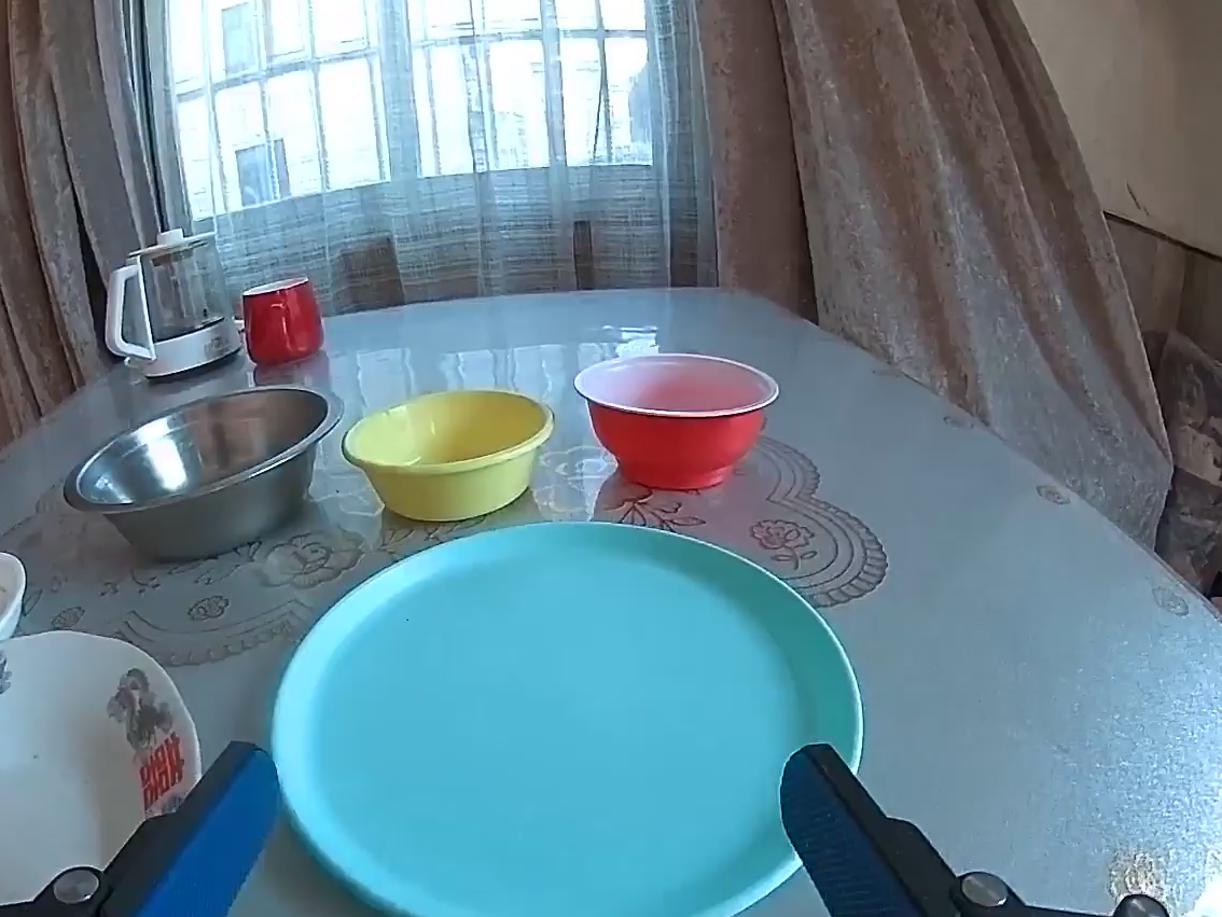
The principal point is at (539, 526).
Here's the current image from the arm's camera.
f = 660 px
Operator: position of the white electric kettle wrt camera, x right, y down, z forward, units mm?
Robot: -432, -302, 677
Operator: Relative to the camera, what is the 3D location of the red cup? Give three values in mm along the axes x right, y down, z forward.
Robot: -268, -257, 652
